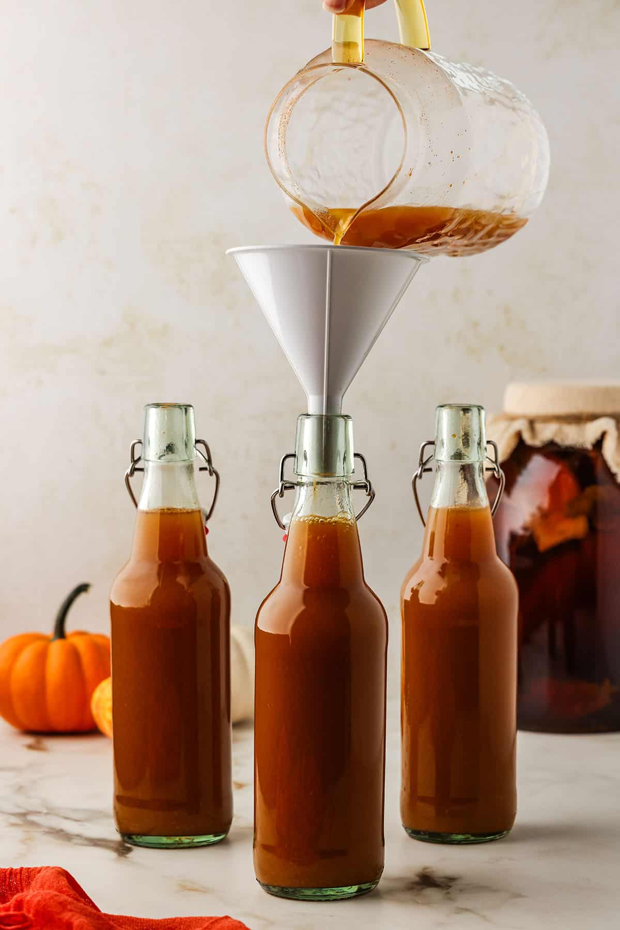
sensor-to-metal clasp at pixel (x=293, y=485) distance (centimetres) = 92.5
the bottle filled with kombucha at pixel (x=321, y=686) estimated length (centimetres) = 25.3
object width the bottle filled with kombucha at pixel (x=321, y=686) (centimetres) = 6.7
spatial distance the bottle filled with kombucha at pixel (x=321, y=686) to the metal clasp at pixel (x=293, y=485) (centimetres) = 11.3
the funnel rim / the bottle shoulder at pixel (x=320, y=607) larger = funnel rim
